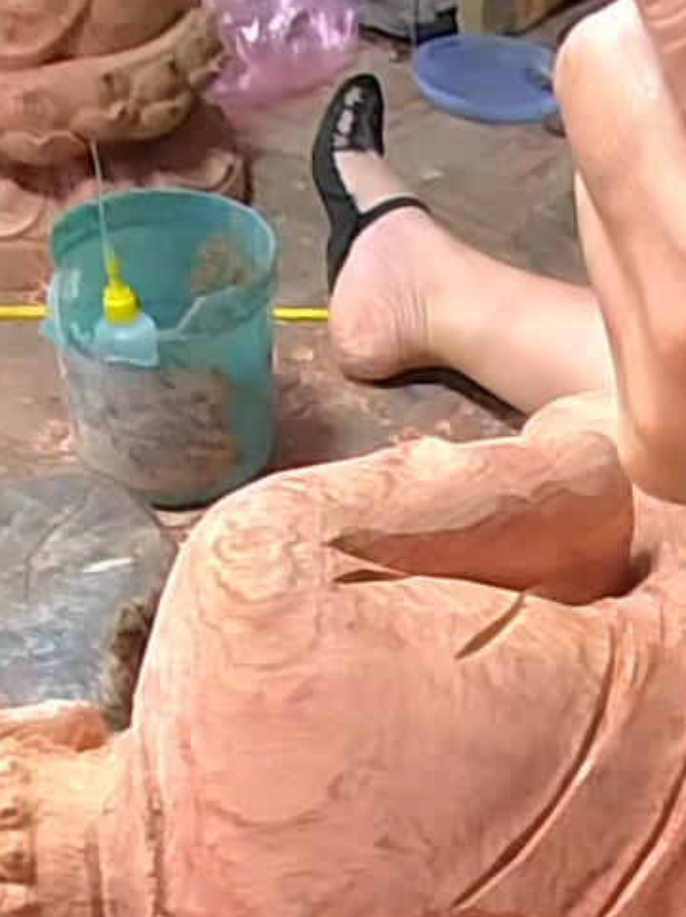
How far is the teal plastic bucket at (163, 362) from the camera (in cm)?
58.3
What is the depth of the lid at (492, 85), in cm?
96.6
